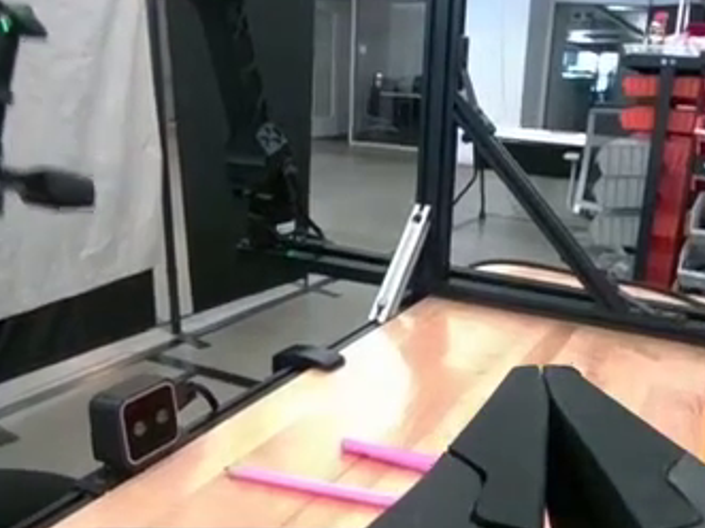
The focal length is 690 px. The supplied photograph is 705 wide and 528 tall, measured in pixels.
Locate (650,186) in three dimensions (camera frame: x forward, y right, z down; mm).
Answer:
(2316, 1062, -279)

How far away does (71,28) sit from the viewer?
228.4cm

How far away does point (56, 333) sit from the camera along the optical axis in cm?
241.7

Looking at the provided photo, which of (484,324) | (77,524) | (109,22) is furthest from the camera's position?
(109,22)

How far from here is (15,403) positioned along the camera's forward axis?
7.575 ft

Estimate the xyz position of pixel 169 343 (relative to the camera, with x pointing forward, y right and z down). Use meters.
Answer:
(2.830, -0.694, 0.313)

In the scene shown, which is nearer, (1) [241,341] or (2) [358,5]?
(1) [241,341]

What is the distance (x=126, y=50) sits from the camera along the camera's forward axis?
2.481 m

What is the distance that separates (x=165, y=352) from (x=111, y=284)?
1.137 ft

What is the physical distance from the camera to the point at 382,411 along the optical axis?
0.540 meters

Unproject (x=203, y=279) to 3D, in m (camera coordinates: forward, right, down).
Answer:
(2.953, -0.590, 0.067)

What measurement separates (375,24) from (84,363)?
3.297 metres

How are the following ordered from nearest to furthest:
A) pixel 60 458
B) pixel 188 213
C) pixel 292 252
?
pixel 292 252 → pixel 60 458 → pixel 188 213

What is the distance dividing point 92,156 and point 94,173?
0.057 m

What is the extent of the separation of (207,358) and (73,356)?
1.485ft

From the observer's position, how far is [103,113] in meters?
2.435

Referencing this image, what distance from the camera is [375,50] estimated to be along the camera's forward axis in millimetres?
4906

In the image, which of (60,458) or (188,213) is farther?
(188,213)

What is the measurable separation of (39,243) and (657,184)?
205.4cm

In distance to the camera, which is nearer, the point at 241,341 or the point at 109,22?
the point at 109,22

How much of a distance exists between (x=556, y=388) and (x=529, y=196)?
0.680 m

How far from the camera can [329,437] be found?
0.501m

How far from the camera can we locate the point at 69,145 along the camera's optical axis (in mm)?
2344
